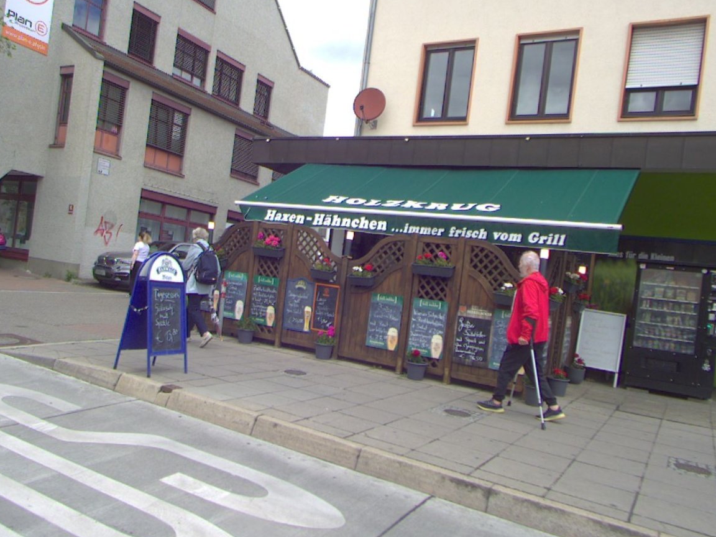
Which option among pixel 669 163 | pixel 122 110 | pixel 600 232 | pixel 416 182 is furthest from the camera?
pixel 122 110

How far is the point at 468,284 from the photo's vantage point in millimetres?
8218

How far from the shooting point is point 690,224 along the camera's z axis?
10.9 meters

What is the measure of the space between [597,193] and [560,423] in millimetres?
3427

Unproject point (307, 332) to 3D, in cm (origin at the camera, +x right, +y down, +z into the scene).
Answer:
(-78, 94, 939)

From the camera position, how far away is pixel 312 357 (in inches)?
356

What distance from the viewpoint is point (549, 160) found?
996 centimetres

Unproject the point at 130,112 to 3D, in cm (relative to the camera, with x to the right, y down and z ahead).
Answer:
(-754, -498, 1974)

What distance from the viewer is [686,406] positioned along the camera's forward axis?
8.98 m

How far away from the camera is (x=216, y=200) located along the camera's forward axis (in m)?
23.9

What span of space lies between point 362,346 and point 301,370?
144 cm

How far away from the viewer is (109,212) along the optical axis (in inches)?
762

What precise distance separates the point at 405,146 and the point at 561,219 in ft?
12.7

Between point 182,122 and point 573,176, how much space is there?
655 inches

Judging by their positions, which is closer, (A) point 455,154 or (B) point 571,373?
(B) point 571,373

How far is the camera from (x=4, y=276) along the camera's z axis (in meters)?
16.9

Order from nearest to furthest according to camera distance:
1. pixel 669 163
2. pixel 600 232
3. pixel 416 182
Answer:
1. pixel 600 232
2. pixel 669 163
3. pixel 416 182

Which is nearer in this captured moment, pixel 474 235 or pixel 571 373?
pixel 474 235

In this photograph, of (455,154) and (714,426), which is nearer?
(714,426)

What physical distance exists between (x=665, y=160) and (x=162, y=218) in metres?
17.0

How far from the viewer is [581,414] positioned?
7428 millimetres

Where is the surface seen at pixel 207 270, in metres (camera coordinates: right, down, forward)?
(-2.18, 0.03, 8.73)

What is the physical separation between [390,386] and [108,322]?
551 centimetres
